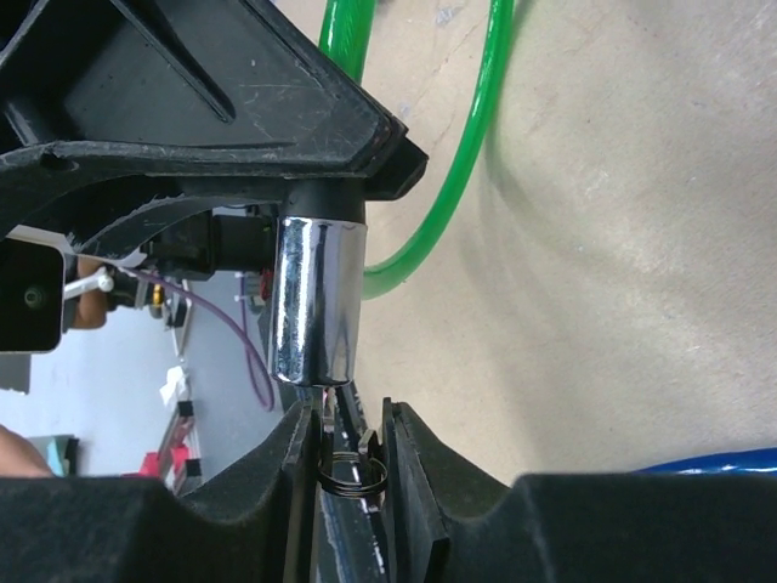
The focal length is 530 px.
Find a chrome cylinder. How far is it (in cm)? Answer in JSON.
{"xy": [321, 243], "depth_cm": 11.9}
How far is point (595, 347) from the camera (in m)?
0.247
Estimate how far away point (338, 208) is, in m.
0.120
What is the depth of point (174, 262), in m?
0.515
